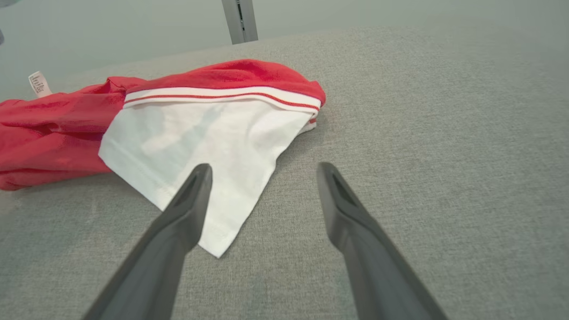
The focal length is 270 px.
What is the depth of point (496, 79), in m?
0.239
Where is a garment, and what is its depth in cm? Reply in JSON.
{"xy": [223, 114], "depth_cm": 20.4}
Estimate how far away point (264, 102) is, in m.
0.201
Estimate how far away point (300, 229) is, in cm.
16.4
